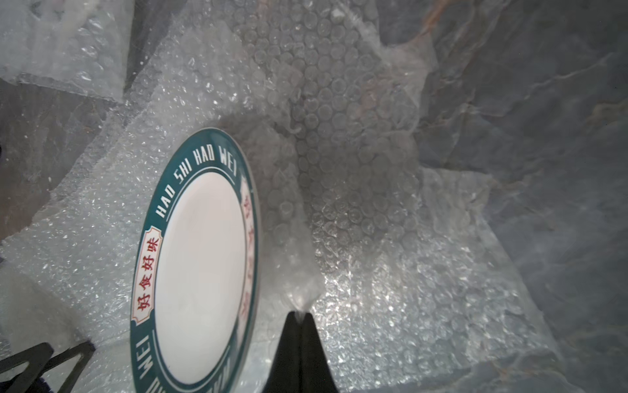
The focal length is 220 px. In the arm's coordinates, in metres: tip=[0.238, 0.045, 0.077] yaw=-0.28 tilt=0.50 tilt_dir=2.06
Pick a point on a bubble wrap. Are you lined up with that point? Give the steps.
Bubble wrap: pixel (64, 41)
Where the gripper would land: (339, 263)
Gap right in the picture ≈ -0.235 m
Gap up in the picture ≈ 0.162 m
Picture right, in the arm's axes = (cos(yaw), sin(yaw)) = (cos(-0.28), sin(-0.28)) = (0.961, -0.276)
Picture up, in the arm's axes = (-sin(yaw), cos(yaw)) = (0.276, 0.961)
Move = gap right × picture right + gap up × picture up = -0.235 × (0.961, -0.276) + 0.162 × (0.276, 0.961) = (-0.181, 0.221) m
Goal = tip + move = (0.238, 0.045) + (-0.181, 0.221) = (0.057, 0.266) m
Distance to move = √((-0.181)² + 0.221²) = 0.286 m
Lined up (within 0.02 m)? 0.286 ≥ 0.02, so no
